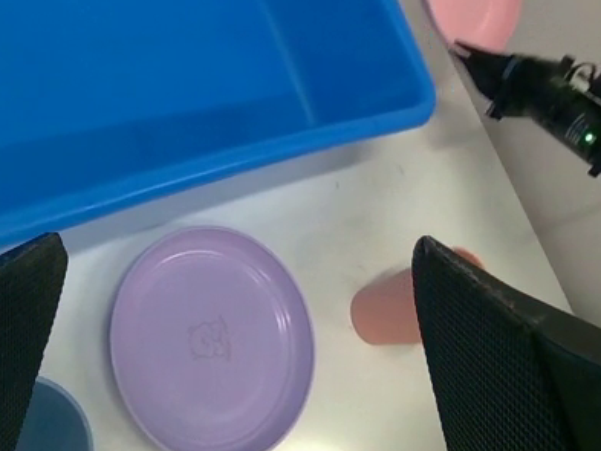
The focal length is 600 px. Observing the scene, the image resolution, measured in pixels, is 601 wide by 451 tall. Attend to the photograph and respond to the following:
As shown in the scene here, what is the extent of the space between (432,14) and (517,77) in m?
0.117

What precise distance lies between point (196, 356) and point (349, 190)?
11.07 inches

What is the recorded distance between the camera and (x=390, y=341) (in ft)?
2.060

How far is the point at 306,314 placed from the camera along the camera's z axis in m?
0.582

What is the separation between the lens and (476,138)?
2.969ft

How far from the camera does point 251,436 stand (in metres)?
0.522

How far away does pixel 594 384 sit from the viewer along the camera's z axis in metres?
0.070

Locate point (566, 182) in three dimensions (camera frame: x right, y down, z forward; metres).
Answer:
(0.384, -0.063, 0.893)

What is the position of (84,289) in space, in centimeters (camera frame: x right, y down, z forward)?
(-17.3, 5.1, 47.6)

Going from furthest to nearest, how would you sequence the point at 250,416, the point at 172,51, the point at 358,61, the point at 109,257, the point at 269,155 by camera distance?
the point at 358,61 > the point at 172,51 > the point at 250,416 > the point at 109,257 > the point at 269,155

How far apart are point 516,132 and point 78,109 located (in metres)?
0.659

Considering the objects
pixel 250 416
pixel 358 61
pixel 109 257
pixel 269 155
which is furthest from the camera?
pixel 358 61

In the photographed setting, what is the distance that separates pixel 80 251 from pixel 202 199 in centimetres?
13.3

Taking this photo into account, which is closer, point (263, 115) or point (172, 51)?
point (172, 51)

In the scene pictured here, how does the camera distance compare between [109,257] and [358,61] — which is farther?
[358,61]

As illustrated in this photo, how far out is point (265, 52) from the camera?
0.676m

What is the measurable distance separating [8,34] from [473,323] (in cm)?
51.0

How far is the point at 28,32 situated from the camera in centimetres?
50.3

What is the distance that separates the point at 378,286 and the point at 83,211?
360mm

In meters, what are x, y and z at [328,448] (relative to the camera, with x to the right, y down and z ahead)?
(0.024, 0.206, 0.578)

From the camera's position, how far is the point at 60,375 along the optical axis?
0.448m

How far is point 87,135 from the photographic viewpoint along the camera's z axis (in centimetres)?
51.1
